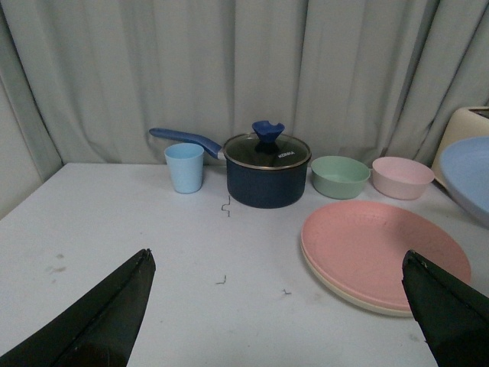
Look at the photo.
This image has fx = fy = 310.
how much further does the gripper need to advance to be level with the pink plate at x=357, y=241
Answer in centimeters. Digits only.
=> 30.0
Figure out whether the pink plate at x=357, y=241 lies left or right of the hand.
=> right
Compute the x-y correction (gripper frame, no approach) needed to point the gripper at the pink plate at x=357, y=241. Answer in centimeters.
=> right by 17.1 and down by 24.6
